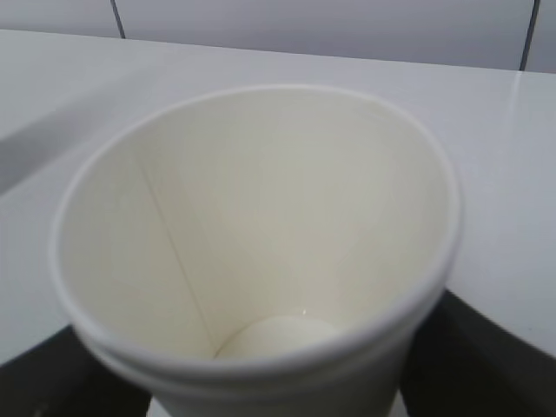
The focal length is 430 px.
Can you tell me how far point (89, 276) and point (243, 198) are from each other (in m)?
0.053

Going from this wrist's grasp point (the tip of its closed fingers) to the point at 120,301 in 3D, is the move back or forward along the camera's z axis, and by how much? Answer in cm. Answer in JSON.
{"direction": "back", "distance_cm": 3.3}

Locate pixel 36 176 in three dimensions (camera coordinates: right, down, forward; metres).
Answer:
(-0.146, -0.010, 0.257)

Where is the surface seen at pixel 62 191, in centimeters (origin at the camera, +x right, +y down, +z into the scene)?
(-12.1, -0.1, 24.0)

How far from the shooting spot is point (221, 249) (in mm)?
131

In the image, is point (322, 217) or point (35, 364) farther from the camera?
point (322, 217)

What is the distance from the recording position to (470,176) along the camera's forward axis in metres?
0.209

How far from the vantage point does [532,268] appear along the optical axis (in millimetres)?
159

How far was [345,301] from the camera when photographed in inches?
5.34

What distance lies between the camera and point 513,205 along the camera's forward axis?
18.8 centimetres

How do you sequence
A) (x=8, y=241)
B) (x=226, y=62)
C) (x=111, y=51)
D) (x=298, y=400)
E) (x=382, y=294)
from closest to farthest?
1. (x=298, y=400)
2. (x=382, y=294)
3. (x=8, y=241)
4. (x=226, y=62)
5. (x=111, y=51)

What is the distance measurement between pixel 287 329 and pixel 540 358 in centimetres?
8.9

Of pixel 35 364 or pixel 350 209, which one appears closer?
pixel 35 364

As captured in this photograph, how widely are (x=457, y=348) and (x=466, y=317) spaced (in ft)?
0.041

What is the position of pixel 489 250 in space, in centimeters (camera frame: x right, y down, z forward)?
(8.2, 2.3, 16.8)

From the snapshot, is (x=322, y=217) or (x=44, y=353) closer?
(x=44, y=353)

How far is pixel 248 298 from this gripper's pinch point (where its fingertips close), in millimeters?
27

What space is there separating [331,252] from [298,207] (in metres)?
0.018

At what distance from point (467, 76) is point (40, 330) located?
298 mm

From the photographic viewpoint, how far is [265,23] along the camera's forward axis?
407 mm

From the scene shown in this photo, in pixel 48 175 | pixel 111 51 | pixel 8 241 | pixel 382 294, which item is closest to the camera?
pixel 382 294

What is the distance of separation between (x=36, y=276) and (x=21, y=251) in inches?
0.94

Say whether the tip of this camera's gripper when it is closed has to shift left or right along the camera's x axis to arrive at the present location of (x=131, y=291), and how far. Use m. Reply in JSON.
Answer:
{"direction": "left", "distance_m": 0.032}

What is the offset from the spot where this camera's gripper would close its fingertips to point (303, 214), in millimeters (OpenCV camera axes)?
(8, -19, 6)

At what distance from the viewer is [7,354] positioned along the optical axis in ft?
0.507

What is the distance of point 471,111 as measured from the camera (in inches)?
10.29

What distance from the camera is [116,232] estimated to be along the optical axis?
3.76 inches
